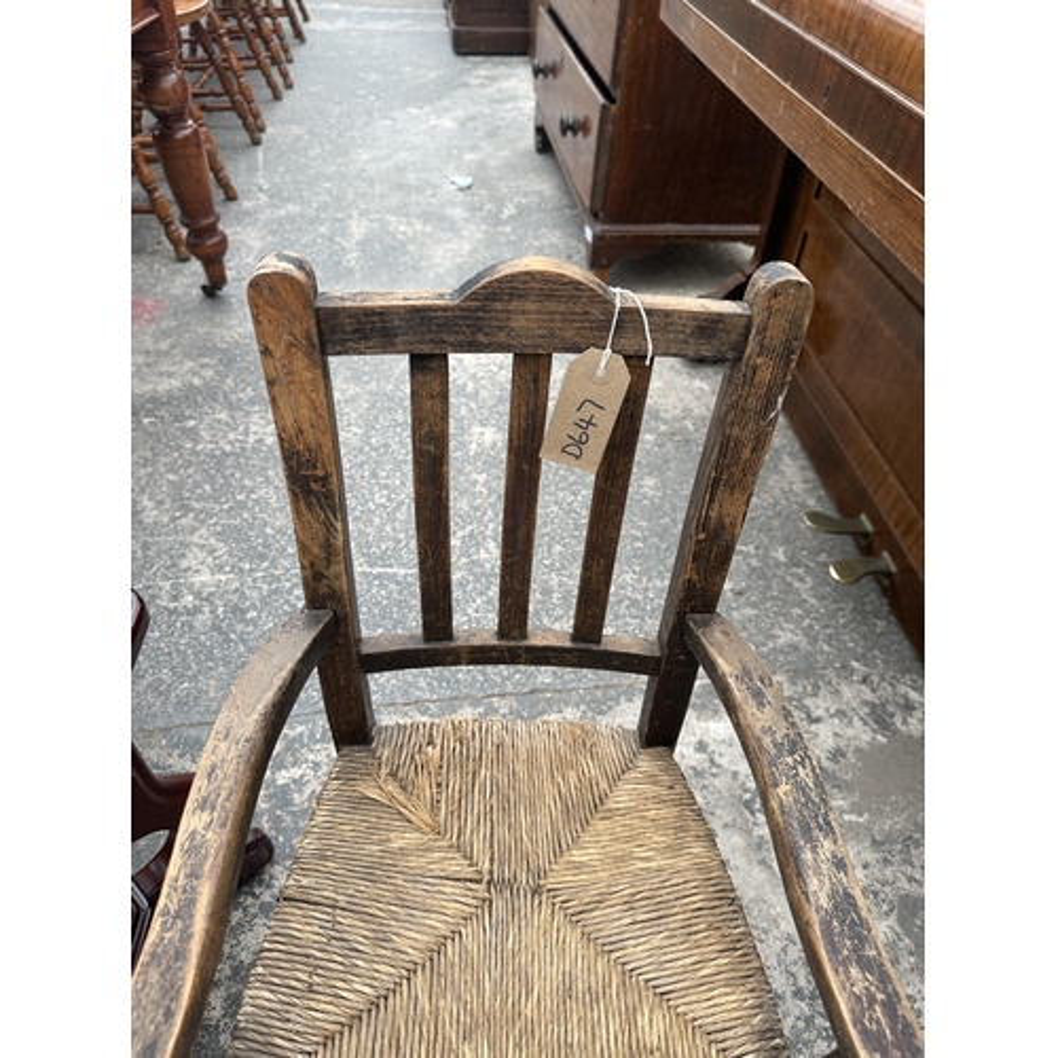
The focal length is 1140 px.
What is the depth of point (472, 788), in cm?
84.8
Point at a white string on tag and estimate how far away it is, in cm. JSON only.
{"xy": [614, 329], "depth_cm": 67.2}
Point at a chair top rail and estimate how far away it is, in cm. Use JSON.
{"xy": [530, 318], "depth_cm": 67.0}
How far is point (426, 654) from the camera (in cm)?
84.6
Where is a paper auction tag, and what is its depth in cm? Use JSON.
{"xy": [585, 411], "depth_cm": 69.8}
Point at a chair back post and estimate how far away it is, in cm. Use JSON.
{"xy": [312, 475], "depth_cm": 71.1}
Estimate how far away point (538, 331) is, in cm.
67.5
